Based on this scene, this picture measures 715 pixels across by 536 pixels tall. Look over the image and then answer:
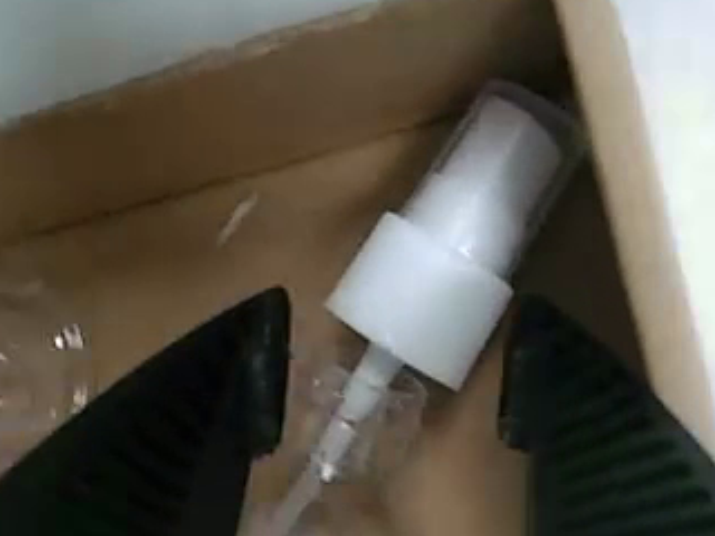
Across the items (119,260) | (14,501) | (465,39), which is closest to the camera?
(14,501)

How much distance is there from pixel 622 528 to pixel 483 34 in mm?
69

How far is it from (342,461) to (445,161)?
2.10 inches

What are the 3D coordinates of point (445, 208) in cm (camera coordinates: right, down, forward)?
(1.3, -0.9, 15.2)

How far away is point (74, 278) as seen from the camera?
19.2 cm

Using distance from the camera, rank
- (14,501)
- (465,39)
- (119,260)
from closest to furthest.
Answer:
(14,501) → (465,39) → (119,260)

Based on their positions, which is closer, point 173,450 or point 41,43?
point 173,450

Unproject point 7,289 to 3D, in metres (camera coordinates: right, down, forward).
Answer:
(-0.068, 0.004, 0.197)

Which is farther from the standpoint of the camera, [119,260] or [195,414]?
[119,260]

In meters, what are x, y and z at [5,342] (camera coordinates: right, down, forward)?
(-0.068, 0.014, 0.196)

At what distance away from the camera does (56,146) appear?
0.491ft

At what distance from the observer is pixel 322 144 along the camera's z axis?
16.8 centimetres

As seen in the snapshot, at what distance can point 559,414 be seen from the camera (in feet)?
0.38

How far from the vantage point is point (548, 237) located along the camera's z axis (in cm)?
16.1

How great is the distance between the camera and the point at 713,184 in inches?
5.87

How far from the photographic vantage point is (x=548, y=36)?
0.14 metres

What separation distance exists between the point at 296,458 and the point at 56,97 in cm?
8.3

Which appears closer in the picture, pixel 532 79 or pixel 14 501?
pixel 14 501

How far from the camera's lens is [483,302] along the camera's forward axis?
15.3 cm

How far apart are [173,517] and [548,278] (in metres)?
0.08

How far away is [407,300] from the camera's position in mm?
152

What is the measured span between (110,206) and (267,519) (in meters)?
0.06
